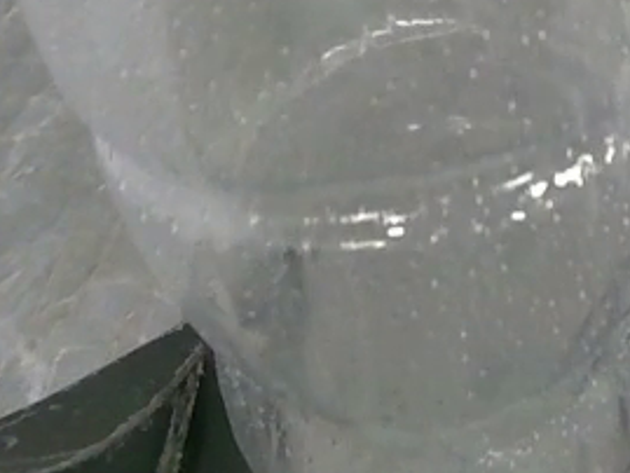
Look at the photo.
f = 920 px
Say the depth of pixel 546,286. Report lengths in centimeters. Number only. 6.9
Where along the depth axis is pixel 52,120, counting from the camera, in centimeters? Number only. 45.3
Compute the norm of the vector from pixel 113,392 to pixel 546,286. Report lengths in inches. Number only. 1.9
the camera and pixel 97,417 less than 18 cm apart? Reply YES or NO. YES.
